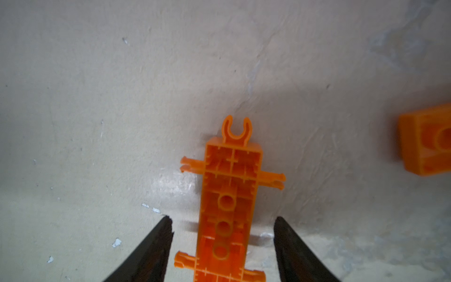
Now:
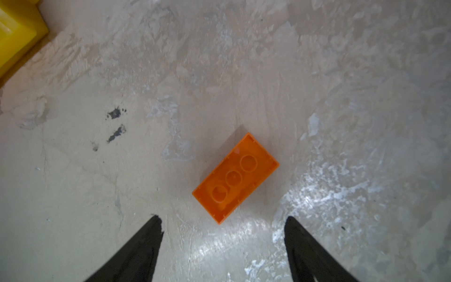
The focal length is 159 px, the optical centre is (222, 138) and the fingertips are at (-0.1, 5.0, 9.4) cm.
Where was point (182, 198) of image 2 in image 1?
[355, 119]
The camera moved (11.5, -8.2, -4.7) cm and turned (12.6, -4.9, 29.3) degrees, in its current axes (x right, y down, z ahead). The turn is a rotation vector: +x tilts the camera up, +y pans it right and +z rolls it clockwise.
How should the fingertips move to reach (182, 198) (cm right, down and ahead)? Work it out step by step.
Match in image 1: (355, 119)
Lens distortion: small
Corrected for the turn = (355, 119) rotated by (-12.6, 4.9, -29.3) degrees = (353, 85)
Shift in x = 353 - 182 = 171 px
Pixels from centre = 353 - 222 = 131 px
Depth = (focal length * move right - pixels from centre * move ahead) / shift = (159 * 11.5 - 131 * (-4.7)) / 171 = (1828.5 - (-615.7)) / 171 = 2444.2 / 171 = 14.3 cm
Right of the camera: about -3.6 cm
Down from the camera: about 5.1 cm
Offset = (right, down, depth) - fingertips = (-3.6, 5.1, 14.3) - (-0.1, 5.0, 9.4) = (-3.5, 0.1, 4.9) cm
Between the fingers? no
